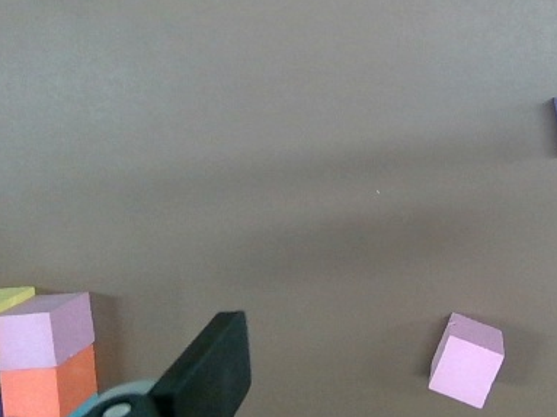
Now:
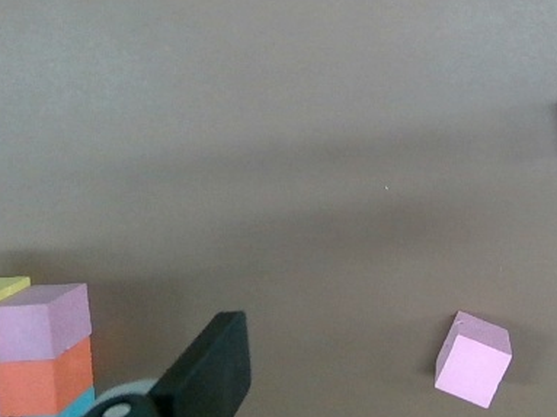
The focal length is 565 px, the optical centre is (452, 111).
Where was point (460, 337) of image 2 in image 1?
[452, 338]
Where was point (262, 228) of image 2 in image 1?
[257, 234]
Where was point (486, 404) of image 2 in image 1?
[480, 405]
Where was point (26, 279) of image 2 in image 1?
[31, 289]
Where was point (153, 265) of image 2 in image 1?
[152, 272]
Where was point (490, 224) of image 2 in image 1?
[481, 225]
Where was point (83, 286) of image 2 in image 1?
[85, 295]
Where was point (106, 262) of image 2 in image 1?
[107, 270]
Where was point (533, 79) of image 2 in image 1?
[519, 80]
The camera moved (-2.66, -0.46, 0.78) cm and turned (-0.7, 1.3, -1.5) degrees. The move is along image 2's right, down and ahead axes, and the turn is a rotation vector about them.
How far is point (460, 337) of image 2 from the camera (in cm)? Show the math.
Same point in image 1: (452, 338)
Lens distortion: small
With the camera's turn undone = (452, 338) rotated by (0.7, -1.3, 1.5) degrees = (433, 330)
Disparity in x = 433 − 460 = -27 px
Pixels from centre = 433 − 452 = -19 px
Depth = (focal length × move right − pixels from centre × move ahead) ÷ disparity = (565 × (-2.66) − (-19) × 0.78) ÷ (-27) = (-1502.9 − (-14.82)) ÷ (-27) = -1488.08 ÷ (-27) = 55.1 cm
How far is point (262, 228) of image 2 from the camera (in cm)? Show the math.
Same point in image 1: (257, 234)
Lens distortion: small
With the camera's turn undone = (257, 234) rotated by (0.7, -1.3, 1.5) degrees = (240, 222)
Disparity in x = 240 − 262 = -22 px
Pixels from centre = 240 − 452 = -212 px
Depth = (focal length × move right − pixels from centre × move ahead) ÷ disparity = (565 × (-2.66) − (-212) × 0.78) ÷ (-22) = (-1502.9 − (-165.36)) ÷ (-22) = -1337.54 ÷ (-22) = 60.8 cm
